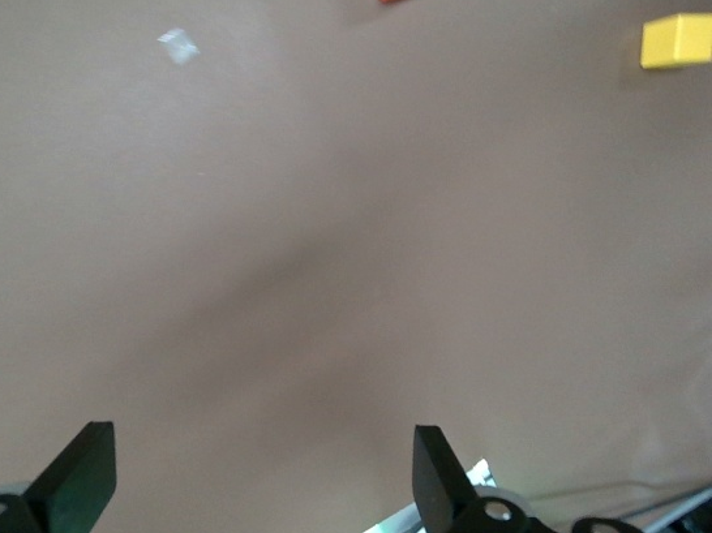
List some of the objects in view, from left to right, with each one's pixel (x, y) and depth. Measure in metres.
clear plastic piece: [178, 44], 0.516 m
yellow block: [681, 39], 0.573 m

